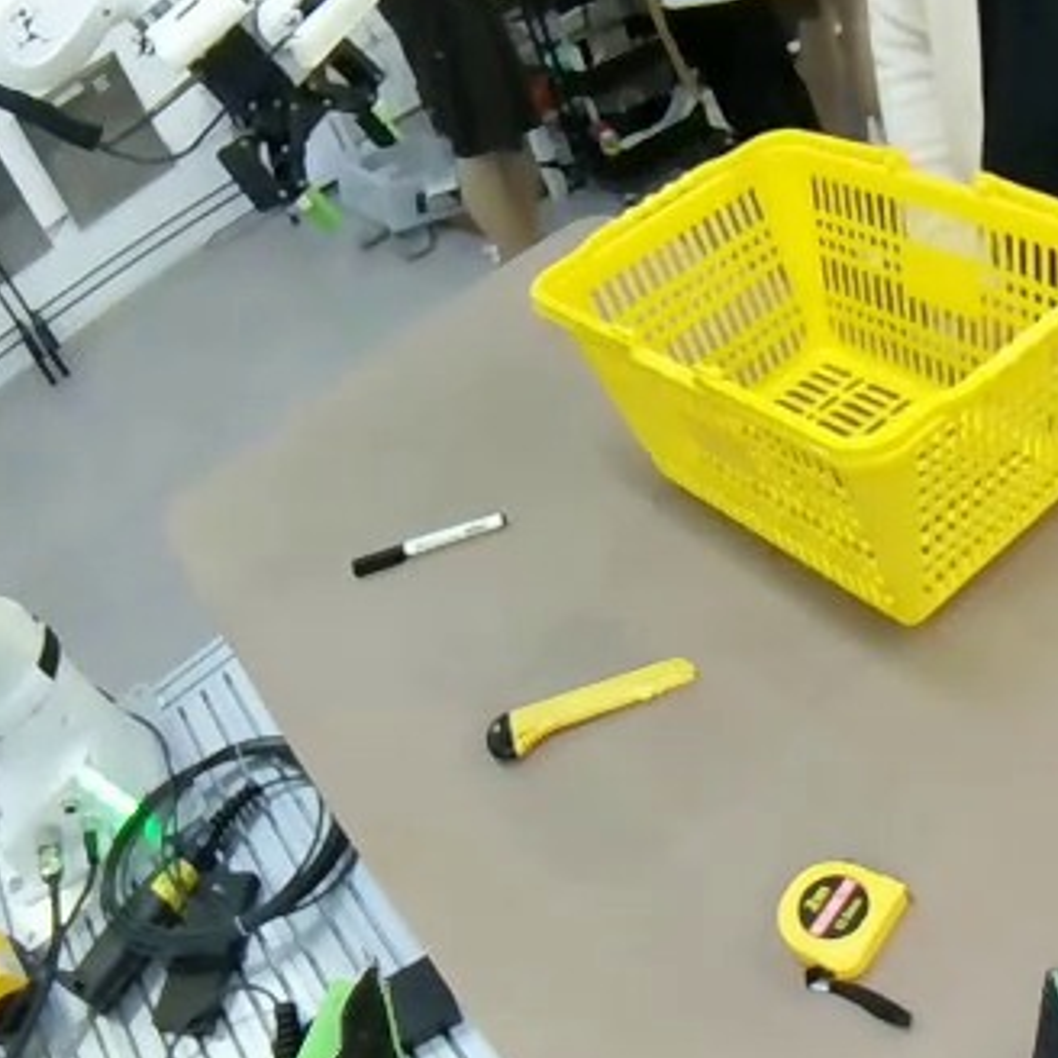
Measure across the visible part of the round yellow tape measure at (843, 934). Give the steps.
Real size ≈ 7.4 cm
Opposite edges: (842, 862), (845, 997)
Size in pixels = √((845 − 842)² + (997 − 862)²) = 135 px
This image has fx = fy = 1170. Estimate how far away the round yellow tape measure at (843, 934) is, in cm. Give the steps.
Depth = focal length × real size ÷ size in pixels = 1170 × 7.4 ÷ 135 = 64.1 cm
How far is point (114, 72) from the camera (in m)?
3.564
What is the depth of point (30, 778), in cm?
95.0
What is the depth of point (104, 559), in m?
2.829
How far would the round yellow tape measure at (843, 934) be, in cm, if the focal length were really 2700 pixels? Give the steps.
Depth = focal length × real size ÷ size in pixels = 2700 × 7.4 ÷ 135 = 148.0 cm
